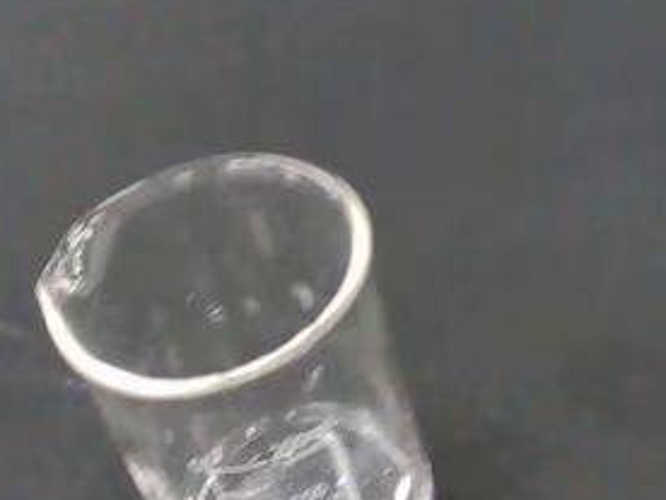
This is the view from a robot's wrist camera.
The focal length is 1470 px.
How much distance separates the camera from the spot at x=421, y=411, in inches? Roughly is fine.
Roughly 15 inches from the viewpoint.

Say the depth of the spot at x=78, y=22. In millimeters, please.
548 millimeters, roughly.

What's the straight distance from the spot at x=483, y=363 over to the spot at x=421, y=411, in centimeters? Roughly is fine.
Around 2 centimeters.

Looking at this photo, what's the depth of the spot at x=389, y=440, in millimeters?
Somewhere near 326 millimeters.

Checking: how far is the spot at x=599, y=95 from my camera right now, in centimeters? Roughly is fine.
Roughly 46 centimeters from the viewpoint.

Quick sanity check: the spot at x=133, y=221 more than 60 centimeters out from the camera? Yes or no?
no

